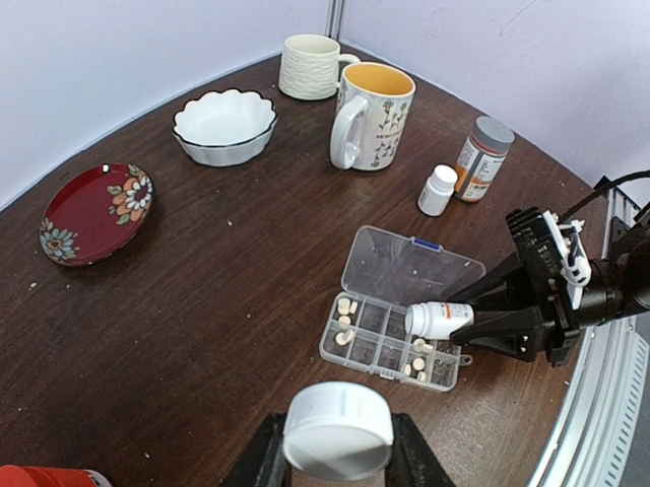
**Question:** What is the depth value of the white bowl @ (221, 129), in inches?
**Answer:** 17.4 inches

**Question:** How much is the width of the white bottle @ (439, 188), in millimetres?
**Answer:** 32 millimetres

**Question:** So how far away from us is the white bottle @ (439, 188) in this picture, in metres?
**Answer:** 0.373 metres

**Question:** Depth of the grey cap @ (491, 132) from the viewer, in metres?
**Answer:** 0.351 metres

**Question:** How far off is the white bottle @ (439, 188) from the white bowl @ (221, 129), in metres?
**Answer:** 0.304 metres

